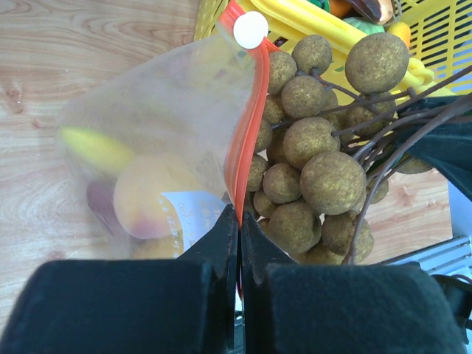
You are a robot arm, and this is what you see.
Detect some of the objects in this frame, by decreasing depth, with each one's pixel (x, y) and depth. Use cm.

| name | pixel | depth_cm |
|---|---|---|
| yellow plastic basket | [441, 42] | 47.9 |
| brown longan fruit bunch | [273, 113] | 16.2 |
| brown longan fruit bunch | [281, 183] | 15.4 |
| brown longan fruit bunch | [283, 68] | 15.3 |
| brown longan fruit bunch | [313, 51] | 15.2 |
| brown longan fruit bunch | [293, 227] | 15.1 |
| brown longan fruit bunch | [303, 96] | 14.5 |
| brown longan fruit bunch | [307, 138] | 13.6 |
| brown longan fruit bunch | [377, 63] | 12.5 |
| brown longan fruit bunch | [332, 183] | 11.8 |

